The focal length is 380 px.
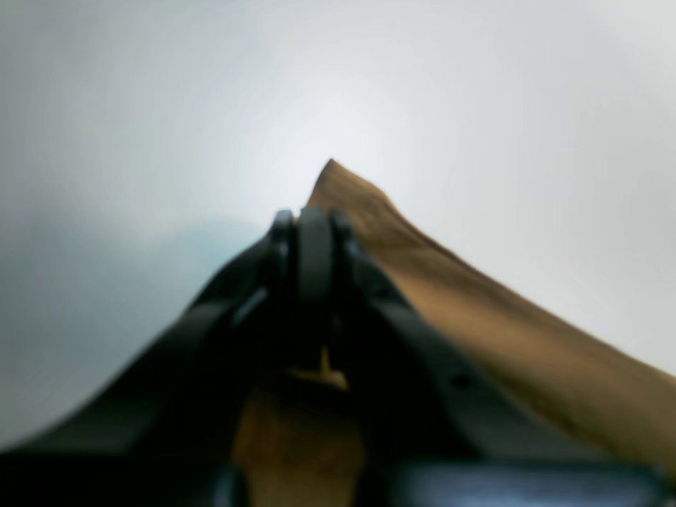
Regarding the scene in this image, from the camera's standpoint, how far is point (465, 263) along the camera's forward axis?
22.3 cm

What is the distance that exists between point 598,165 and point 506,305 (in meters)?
0.135

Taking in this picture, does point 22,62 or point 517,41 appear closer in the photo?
point 22,62

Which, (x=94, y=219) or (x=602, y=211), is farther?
(x=602, y=211)

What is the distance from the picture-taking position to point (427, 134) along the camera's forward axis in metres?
0.242

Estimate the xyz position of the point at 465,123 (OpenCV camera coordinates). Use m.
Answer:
(0.080, -0.083, 0.254)

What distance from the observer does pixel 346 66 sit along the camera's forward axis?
0.781 ft

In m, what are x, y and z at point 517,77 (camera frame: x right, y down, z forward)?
(0.123, -0.122, 0.278)

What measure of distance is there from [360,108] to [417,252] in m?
0.094

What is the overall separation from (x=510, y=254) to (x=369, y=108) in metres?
0.122

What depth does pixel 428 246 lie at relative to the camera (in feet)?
0.711

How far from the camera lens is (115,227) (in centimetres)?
17.3

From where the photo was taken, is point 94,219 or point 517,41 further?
point 517,41

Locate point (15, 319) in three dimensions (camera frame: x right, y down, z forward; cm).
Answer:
(-13.9, 2.8, 15.1)

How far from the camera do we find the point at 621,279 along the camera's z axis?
260mm

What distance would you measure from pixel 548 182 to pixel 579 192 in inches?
0.95

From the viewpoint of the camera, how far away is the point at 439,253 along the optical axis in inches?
8.60

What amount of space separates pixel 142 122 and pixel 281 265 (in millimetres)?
145

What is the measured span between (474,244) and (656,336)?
13.5 centimetres

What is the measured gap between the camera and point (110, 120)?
18.6 cm

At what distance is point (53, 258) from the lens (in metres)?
0.162
